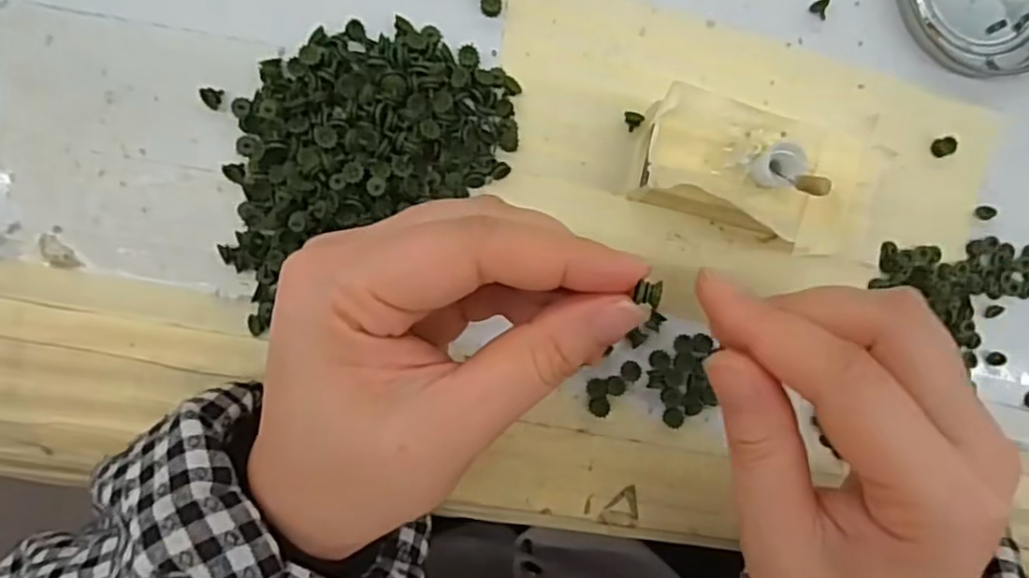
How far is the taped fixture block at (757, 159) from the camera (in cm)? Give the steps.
Opposite edges: (645, 134), (871, 208)
Actual size ~ 8.4 cm
Size in the image = sqrt((871 - 645)**2 + (208 - 134)**2) = 238 px
Focal length ~ 690 px
Depth = focal length * actual size / size in the image = 690 * 8.4 / 238 = 24.4 cm
